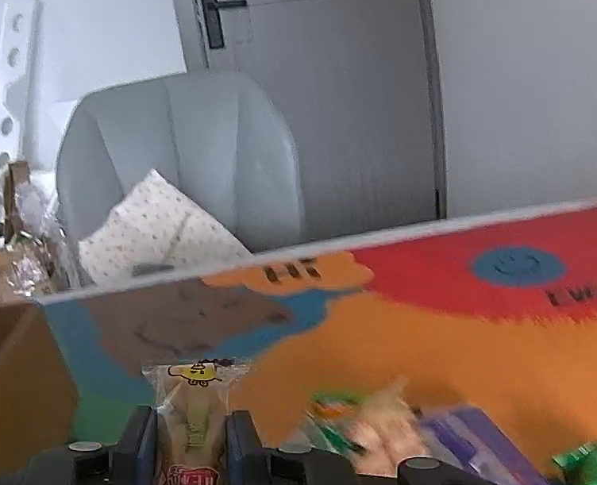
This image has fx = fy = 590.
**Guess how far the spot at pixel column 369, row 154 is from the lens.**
The spot at pixel column 369, row 154 is at a depth of 2135 millimetres.

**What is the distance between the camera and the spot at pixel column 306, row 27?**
In this image, the depth of the spot at pixel column 306, row 27 is roughly 1940 millimetres.

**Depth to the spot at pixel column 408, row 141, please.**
The distance between the camera and the spot at pixel column 408, row 141 comes out to 2146 millimetres.

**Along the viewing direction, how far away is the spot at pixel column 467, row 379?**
The spot at pixel column 467, row 379 appears at a camera distance of 394 millimetres.

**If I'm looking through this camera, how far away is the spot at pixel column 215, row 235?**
The camera sees the spot at pixel column 215, row 235 at a depth of 1127 millimetres.

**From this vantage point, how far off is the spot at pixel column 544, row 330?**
The depth at the spot at pixel column 544, row 330 is 438 millimetres.

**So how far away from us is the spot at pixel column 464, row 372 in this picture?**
The z-distance from the camera to the spot at pixel column 464, row 372 is 402 millimetres.

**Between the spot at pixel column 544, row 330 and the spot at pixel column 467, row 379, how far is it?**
The actual distance between the spot at pixel column 467, row 379 and the spot at pixel column 544, row 330 is close to 92 millimetres.

